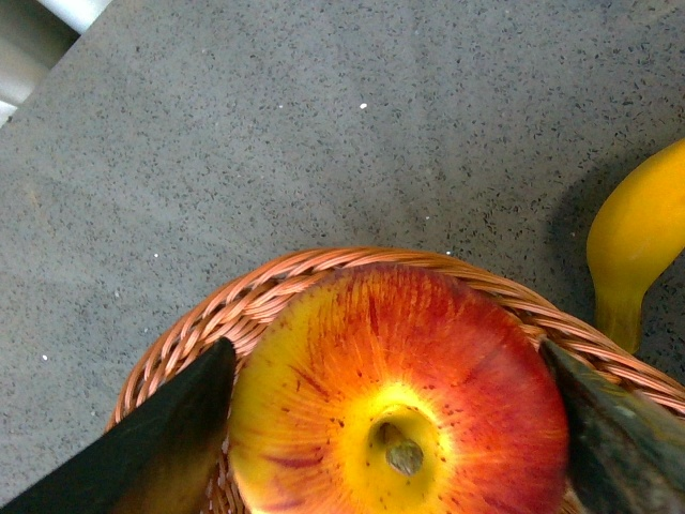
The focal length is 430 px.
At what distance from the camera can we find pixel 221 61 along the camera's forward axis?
30.6 centimetres

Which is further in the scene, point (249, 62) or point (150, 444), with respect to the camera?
point (249, 62)

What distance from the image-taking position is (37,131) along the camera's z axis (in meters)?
0.35

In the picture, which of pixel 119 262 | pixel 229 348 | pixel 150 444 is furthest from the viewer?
pixel 119 262

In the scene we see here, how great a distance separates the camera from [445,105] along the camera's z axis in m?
0.25

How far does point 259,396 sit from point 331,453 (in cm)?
1.7

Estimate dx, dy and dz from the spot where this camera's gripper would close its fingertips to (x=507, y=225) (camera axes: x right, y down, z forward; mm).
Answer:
(78, -41, 121)

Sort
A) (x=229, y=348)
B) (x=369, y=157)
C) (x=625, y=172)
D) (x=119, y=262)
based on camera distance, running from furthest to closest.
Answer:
1. (x=119, y=262)
2. (x=369, y=157)
3. (x=625, y=172)
4. (x=229, y=348)

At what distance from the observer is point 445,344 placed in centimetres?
7.8

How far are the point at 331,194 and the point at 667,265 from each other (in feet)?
0.56

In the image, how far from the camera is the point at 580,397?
84mm

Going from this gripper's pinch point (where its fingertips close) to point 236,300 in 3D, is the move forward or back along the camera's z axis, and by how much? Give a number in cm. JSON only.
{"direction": "forward", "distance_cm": 8.6}

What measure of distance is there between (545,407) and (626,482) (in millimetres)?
18

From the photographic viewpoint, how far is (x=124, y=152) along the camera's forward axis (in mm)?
314

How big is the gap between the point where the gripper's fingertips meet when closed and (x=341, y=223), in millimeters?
155

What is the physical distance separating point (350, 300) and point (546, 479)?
4.8 centimetres

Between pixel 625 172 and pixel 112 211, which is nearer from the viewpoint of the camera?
pixel 625 172

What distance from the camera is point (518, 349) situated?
0.08 m

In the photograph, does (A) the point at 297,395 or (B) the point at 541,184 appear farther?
(B) the point at 541,184

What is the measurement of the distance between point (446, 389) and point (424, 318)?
13 mm

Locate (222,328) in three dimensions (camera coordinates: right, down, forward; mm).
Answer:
(-53, 29, 189)

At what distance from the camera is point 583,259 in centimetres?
20.9

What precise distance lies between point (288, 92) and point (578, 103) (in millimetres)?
173

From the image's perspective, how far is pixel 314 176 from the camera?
0.860ft

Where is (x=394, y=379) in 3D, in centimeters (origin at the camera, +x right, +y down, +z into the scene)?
(1.0, 2.1, 7.9)

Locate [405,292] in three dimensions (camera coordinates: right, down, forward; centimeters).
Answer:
(1.2, 0.6, 8.3)

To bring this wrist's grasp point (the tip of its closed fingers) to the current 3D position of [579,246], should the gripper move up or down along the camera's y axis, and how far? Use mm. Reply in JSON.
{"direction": "up", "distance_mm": 30}
